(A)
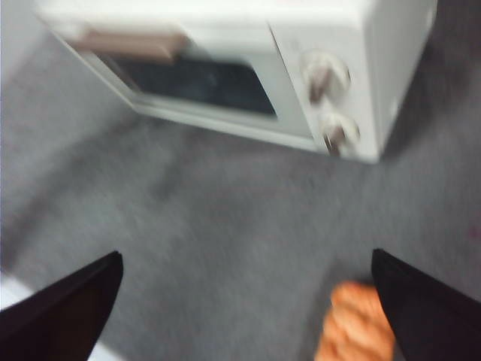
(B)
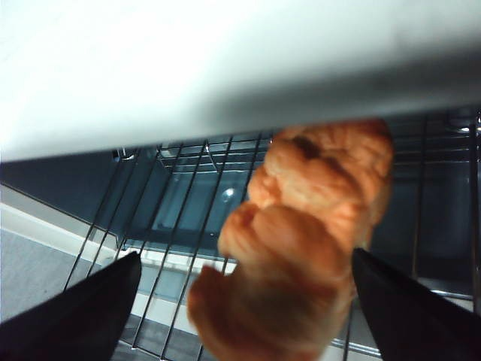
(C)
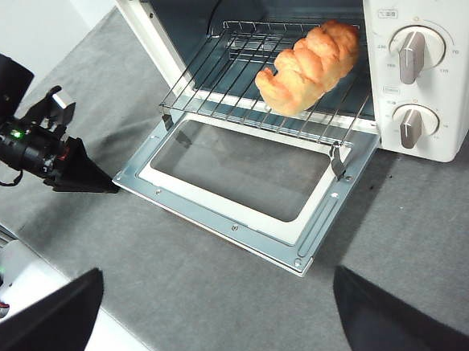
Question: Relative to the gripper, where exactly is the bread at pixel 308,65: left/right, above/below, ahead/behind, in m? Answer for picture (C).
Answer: right 0.084 meters, up 0.059 meters, forward 0.254 meters

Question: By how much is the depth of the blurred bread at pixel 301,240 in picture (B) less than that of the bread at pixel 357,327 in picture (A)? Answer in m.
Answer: 0.147 meters

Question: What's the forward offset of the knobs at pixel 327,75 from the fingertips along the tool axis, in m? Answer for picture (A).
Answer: 0.148 meters

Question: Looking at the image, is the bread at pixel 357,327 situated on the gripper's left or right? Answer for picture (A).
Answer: right

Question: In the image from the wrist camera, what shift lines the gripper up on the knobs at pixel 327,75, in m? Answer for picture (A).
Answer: right 0.057 meters, up 0.054 meters

